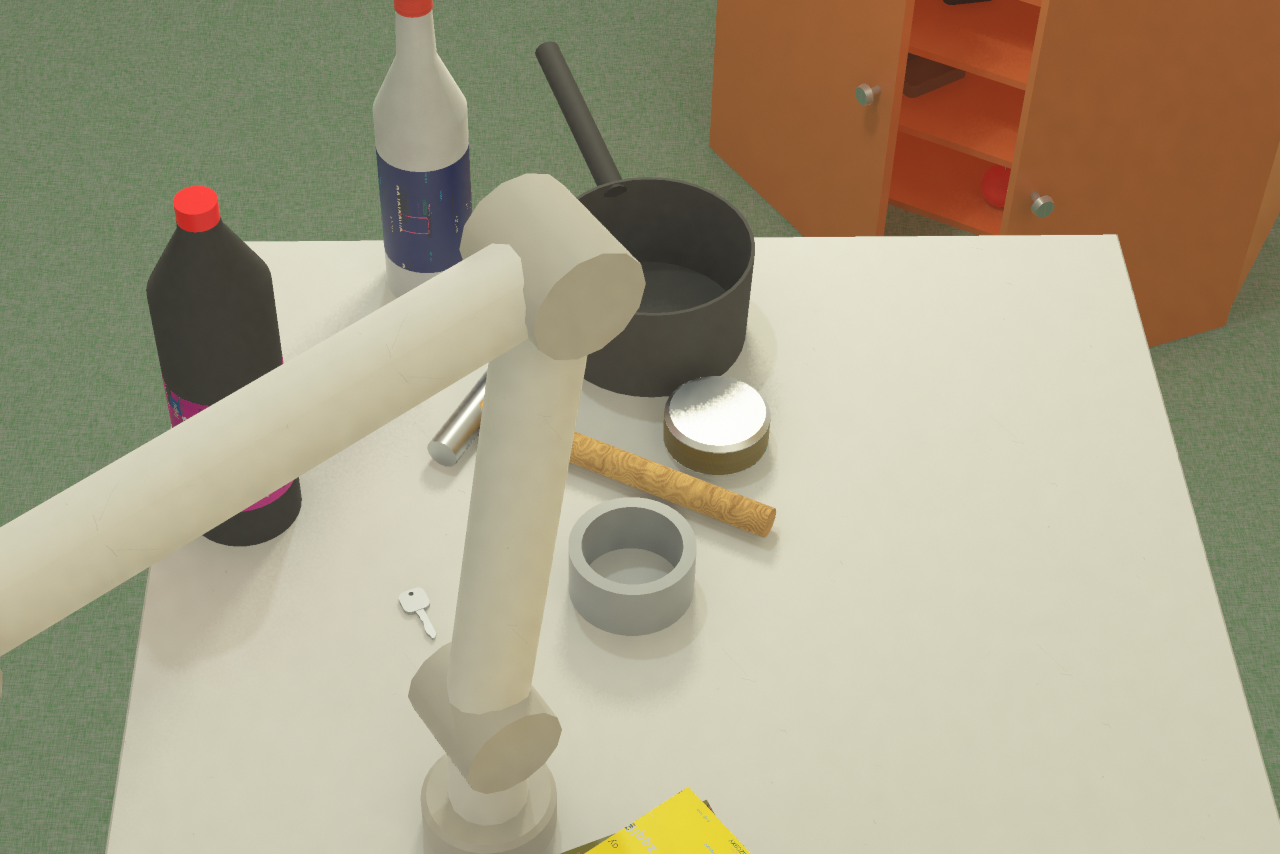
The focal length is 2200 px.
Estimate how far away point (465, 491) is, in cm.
173.9
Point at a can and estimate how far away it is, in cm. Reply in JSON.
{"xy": [716, 425], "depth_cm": 174.6}
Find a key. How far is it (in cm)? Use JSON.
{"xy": [417, 607], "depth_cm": 165.3}
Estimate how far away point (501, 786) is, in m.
1.432
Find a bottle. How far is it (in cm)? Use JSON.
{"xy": [420, 155], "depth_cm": 176.3}
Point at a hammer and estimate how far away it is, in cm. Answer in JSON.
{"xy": [615, 469], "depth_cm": 173.2}
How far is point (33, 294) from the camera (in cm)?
294.9
